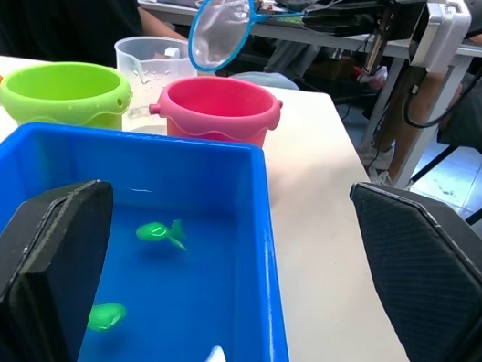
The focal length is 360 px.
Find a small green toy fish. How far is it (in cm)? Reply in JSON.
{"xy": [153, 230], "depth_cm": 27.0}
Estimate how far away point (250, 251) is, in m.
0.211
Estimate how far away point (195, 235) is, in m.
0.288
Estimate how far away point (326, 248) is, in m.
0.320
